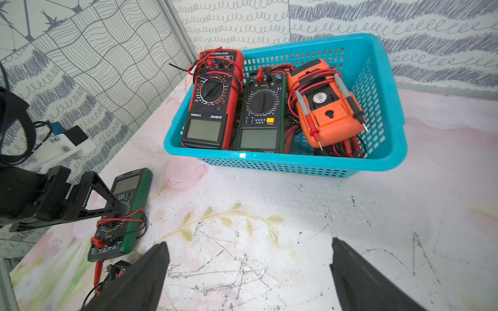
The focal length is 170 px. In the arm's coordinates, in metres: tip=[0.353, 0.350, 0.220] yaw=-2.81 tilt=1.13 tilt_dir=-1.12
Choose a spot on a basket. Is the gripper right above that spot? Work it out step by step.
Basket: pixel (269, 159)
Spot straight below the gripper: (281, 278)
Offset right in the picture ≈ 0.007 m, after correcting for the viewing angle (in raw pixels, the point is left of the landing spot)
Offset up in the picture ≈ 0.118 m
Picture right, in the arm's axes = (cos(yaw), sin(yaw)) = (cos(-2.81), sin(-2.81)) = (-0.946, -0.326)
Picture up, in the arm's axes = (-sin(yaw), cos(yaw)) = (0.326, -0.946)
Move = offset right · picture right + offset up · picture up = 0.007 · (-0.946, -0.326) + 0.118 · (0.326, -0.946) = (0.032, -0.114) m
Goal = tip + move = (0.353, 0.350) + (0.032, -0.114) = (0.385, 0.236) m
Distance to move = √(0.032² + (-0.114)²) = 0.118 m
Lined up (within 0.02 m)? 0.118 ≥ 0.02, so no
